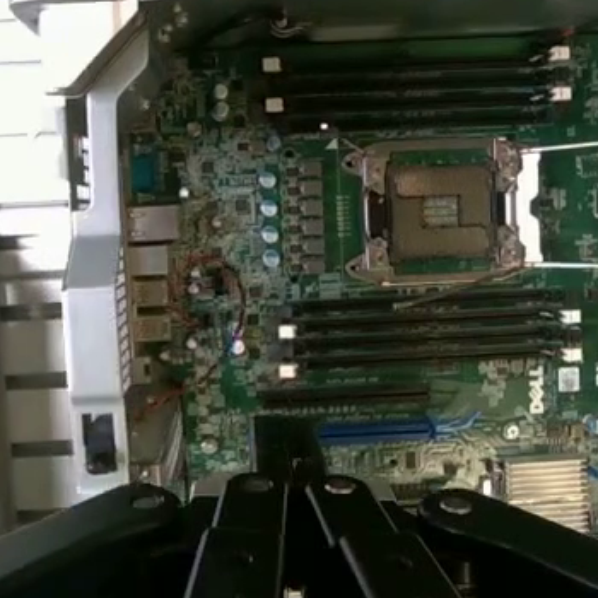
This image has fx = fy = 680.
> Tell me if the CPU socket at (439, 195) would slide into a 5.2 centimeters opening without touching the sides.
no
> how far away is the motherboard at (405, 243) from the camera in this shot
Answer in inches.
I'd say 14.0 inches.
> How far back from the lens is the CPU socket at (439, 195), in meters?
Somewhere near 0.354 meters.
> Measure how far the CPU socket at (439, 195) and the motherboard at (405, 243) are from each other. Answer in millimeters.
roughly 31 millimeters
